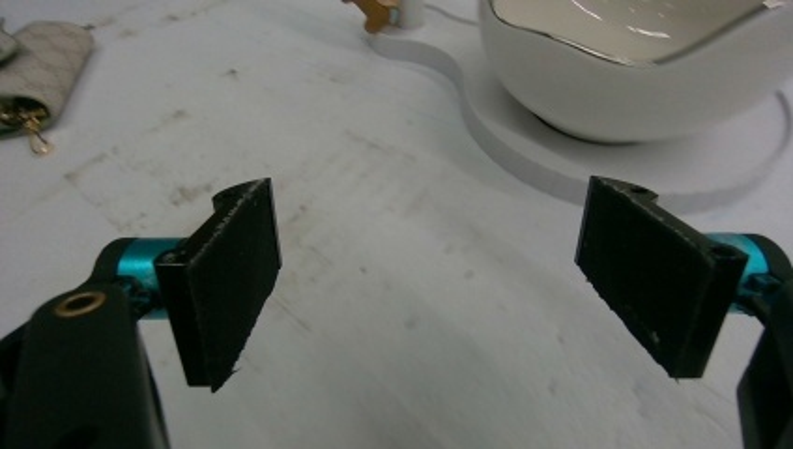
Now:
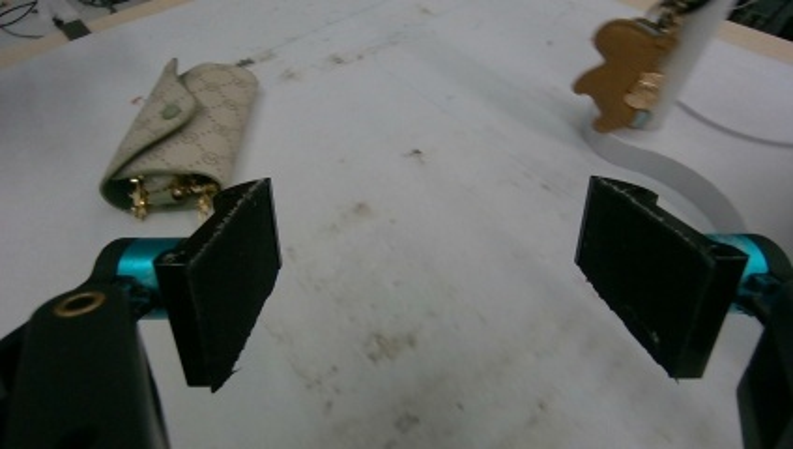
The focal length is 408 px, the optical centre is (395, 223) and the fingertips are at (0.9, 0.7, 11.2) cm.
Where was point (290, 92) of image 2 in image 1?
[125, 44]
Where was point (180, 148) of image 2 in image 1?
[4, 79]
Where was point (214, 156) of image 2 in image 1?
[38, 84]
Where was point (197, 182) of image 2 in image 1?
[26, 110]
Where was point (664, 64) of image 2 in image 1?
out of view
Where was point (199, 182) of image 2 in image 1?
[28, 109]
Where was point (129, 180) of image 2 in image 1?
out of view
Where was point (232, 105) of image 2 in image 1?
[62, 50]
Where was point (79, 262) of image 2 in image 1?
out of view
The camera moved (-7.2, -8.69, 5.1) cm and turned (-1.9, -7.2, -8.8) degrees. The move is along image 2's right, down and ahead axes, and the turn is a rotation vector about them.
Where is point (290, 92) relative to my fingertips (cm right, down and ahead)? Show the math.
Match in image 1: (125, 44)
Lens distortion: small
Corrected for the turn = (125, 44) rotated by (1.9, 7.2, 8.8) degrees = (219, 7)
Shift in y = 7 - 92 = -85 px
Pixels from centre = 7 - 223 = -216 px
Depth = (focal length * move down - pixels from centre * move ahead) / shift = (408 * (-8.69) - (-216) * 5.1) / (-85) = (-3545.52 - (-1101.6)) / (-85) = -2443.92 / (-85) = 28.8 cm
Right of the camera = (x - centre x) * depth / focal length = (290 - 395) * 28.8 / 408 = -7.4 cm
Down from the camera = (y - centre y) * depth / focal length = (92 - 223) * 28.8 / 408 = -9.2 cm
Offset = (right, down, depth) - fingertips = (-7.4, -9.2, 28.8) - (0.9, 0.7, 11.2) = (-8.3, -9.9, 17.6) cm
Would the fingertips close on that exact spot? no
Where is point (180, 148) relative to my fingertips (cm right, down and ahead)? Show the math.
Match in image 1: (4, 79)
Lens distortion: small
Corrected for the turn = (4, 79) rotated by (1.9, 7.2, 8.8) degrees = (112, 29)
Shift in y = 29 - 148 = -119 px
Pixels from centre = 29 - 223 = -194 px
Depth = (focal length * move down - pixels from centre * move ahead) / shift = (408 * (-8.69) - (-194) * 5.1) / (-119) = (-3545.52 - (-989.4)) / (-119) = -2556.12 / (-119) = 21.5 cm
Right of the camera = (x - centre x) * depth / focal length = (180 - 395) * 21.5 / 408 = -11.3 cm
Down from the camera = (y - centre y) * depth / focal length = (148 - 223) * 21.5 / 408 = -4.0 cm
Offset = (right, down, depth) - fingertips = (-11.3, -4.0, 21.5) - (0.9, 0.7, 11.2) = (-12.2, -4.7, 10.3) cm
Would the fingertips close on that exact spot? no
